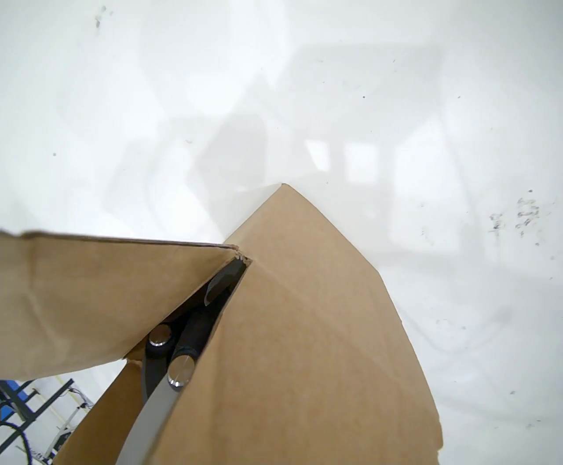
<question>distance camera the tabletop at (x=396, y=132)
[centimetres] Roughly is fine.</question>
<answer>The depth is 10 centimetres.</answer>
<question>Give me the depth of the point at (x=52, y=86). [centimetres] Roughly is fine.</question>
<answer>15 centimetres or so.</answer>
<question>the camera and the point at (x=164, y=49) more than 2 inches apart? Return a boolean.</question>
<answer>true</answer>
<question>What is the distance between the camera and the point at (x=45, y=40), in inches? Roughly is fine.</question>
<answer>6 inches from the camera.</answer>
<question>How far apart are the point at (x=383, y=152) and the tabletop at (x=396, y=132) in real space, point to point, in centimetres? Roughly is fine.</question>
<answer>Best guess: 1 centimetre.</answer>
